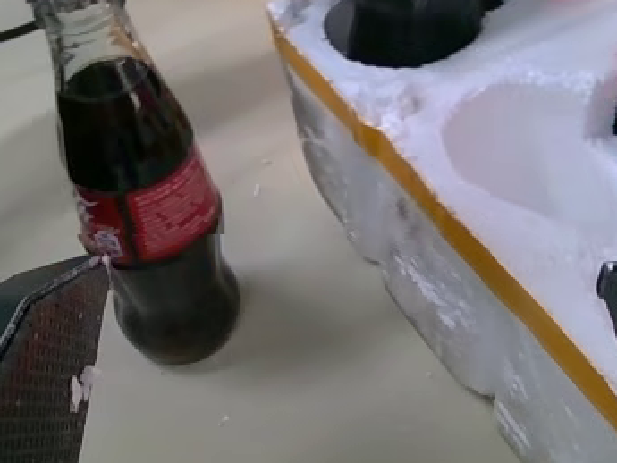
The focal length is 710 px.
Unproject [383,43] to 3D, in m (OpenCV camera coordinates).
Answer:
(0.029, -0.073, 0.279)

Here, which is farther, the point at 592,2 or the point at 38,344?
the point at 592,2

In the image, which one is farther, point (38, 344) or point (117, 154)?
point (117, 154)

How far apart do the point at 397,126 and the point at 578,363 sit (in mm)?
105

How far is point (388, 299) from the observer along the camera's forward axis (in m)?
0.325

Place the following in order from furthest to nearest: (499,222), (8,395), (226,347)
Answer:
(226,347) > (499,222) > (8,395)

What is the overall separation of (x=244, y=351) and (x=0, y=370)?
251 millimetres

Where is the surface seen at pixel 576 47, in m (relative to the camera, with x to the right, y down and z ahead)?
(0.101, -0.070, 0.276)

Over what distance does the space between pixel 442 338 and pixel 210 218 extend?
10.5cm

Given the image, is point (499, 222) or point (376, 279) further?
point (376, 279)

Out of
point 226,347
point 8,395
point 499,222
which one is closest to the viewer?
point 8,395

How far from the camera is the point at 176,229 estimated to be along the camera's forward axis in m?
0.253

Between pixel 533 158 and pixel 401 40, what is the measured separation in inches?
2.64

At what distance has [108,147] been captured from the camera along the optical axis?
23.0 cm

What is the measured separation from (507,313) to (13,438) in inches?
7.27

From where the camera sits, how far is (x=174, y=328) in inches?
11.45

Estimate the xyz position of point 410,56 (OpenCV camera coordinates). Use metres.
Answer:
(0.039, -0.068, 0.278)

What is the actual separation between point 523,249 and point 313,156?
138 mm

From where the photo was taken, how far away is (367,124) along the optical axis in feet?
0.856

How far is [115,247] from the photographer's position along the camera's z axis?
0.828 ft

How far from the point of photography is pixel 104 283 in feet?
0.312

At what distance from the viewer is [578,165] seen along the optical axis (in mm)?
260

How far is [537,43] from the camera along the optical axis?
11.10 inches
